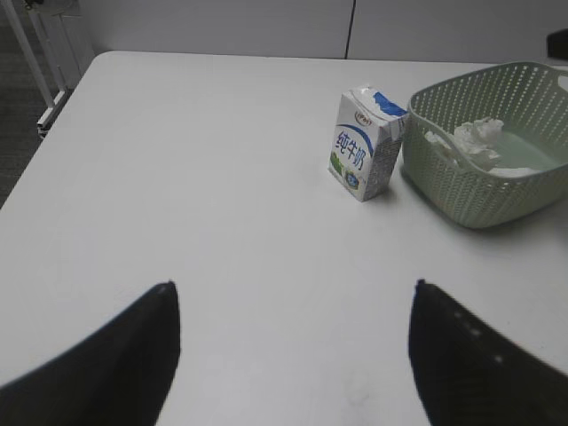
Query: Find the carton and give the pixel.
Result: (366, 143)
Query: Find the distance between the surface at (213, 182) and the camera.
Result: Close to 49cm.
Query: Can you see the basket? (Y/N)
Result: Y
